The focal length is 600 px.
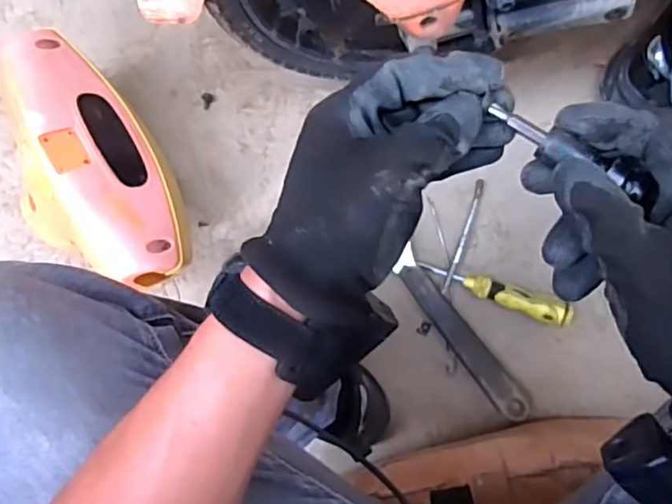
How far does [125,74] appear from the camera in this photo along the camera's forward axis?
77.4 centimetres

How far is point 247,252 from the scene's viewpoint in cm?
27.9

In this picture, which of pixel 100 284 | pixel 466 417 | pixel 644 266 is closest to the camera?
pixel 644 266

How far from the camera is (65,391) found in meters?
0.300

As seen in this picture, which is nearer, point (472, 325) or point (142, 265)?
point (142, 265)

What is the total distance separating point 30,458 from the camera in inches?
11.61

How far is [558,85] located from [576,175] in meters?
0.512

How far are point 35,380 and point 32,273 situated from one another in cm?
7.3

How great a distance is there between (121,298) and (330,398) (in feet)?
0.905

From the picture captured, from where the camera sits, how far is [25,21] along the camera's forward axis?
0.791m

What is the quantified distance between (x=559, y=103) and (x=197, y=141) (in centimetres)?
44.9

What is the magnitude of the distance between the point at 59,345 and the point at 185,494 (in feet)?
0.344

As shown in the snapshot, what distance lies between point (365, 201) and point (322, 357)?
79mm

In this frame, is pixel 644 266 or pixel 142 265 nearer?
pixel 644 266

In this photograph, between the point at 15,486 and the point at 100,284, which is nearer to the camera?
the point at 15,486

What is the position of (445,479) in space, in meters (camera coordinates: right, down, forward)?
(0.102, 0.211, 0.557)

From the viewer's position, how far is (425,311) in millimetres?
707

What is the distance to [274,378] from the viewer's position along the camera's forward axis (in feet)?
0.925

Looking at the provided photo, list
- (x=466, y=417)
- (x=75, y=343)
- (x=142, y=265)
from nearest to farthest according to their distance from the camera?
(x=75, y=343) < (x=142, y=265) < (x=466, y=417)

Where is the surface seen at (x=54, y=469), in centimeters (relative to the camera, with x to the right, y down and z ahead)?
(-14.1, 10.9, 29.7)

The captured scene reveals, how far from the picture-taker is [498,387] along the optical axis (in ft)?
2.244

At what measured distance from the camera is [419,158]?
0.275 m

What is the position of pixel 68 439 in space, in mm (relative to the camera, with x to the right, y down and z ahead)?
(-135, 94, 299)
